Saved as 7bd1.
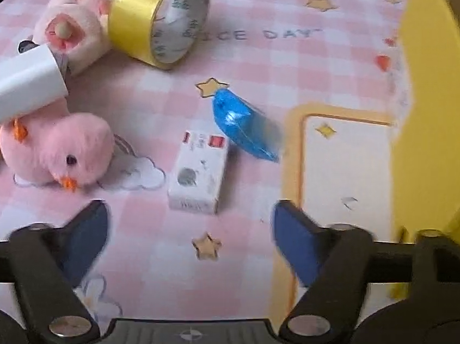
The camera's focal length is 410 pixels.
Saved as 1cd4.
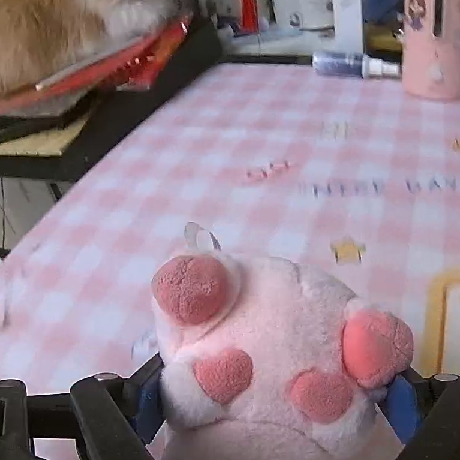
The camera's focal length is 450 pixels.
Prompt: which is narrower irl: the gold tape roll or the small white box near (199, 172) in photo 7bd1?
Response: small white box

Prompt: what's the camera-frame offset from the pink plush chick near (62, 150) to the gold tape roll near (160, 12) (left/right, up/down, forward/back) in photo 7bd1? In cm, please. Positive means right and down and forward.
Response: [+5.3, -10.3, +8.7]

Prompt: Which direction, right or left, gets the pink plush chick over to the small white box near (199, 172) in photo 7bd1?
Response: right

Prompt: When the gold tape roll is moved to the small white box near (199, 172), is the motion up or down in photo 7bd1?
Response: down

